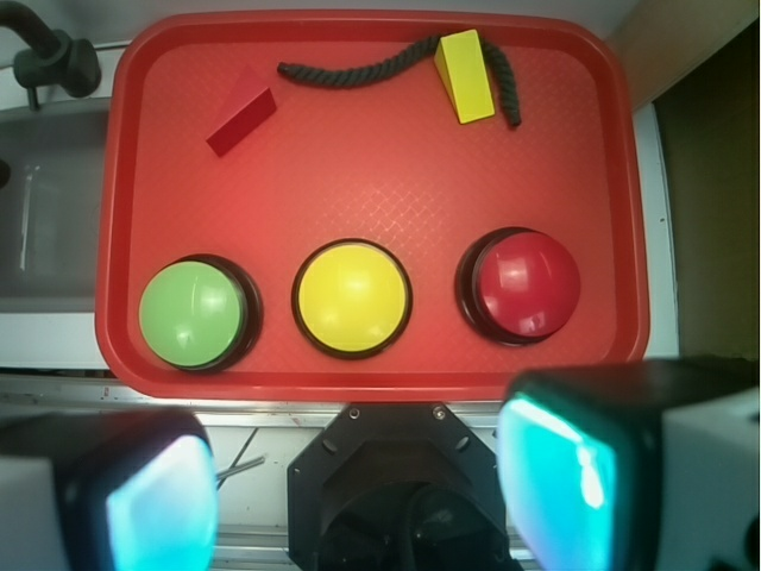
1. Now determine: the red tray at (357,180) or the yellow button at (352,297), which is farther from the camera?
the red tray
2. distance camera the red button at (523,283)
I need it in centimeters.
26.8 centimeters
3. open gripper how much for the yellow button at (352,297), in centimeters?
8.0 centimeters
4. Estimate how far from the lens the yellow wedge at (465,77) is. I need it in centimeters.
29.3 centimeters
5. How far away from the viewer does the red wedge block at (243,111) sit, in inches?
11.0 inches
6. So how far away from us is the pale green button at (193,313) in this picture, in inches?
10.2 inches
